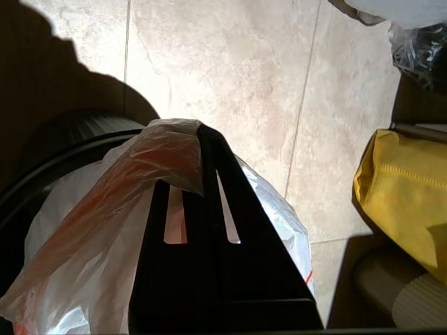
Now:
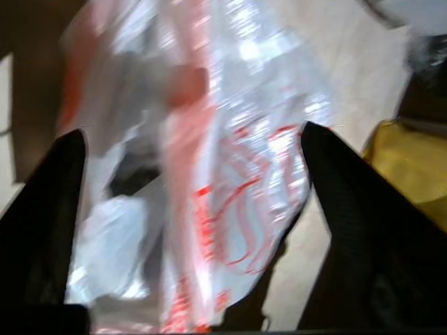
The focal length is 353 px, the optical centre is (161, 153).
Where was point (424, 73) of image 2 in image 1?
[418, 70]
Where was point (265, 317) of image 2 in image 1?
out of view
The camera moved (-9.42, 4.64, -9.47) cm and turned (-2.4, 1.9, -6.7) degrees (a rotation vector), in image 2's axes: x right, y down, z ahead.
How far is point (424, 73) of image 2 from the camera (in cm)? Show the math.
Same point in image 1: (418, 70)
Lens distortion: too large to triangulate
Estimated depth ≈ 71.4 cm
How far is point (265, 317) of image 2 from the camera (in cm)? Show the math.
Same point in image 1: out of view, so can't triangulate
Estimated depth ≈ 86.6 cm
